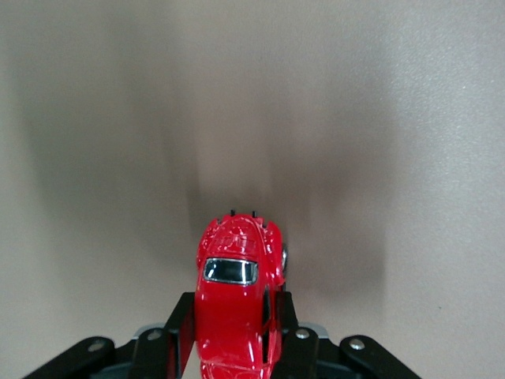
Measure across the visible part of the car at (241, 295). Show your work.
Actual span ≈ 3.8 cm
Edges: (194, 293), (275, 297)
Apparent span = √((275 − 194)² + (297 − 293)²) = 81 px
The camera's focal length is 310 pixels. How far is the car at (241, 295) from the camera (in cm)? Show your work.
Depth = focal length × actual span / apparent span = 310 × 3.8 / 81 = 14.5 cm
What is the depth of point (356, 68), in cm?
13.8
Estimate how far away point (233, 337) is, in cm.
13.6
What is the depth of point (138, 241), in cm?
19.9
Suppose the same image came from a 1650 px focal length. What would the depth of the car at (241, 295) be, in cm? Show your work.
Depth = focal length × actual span / apparent span = 1650 × 3.8 / 81 = 77.4 cm
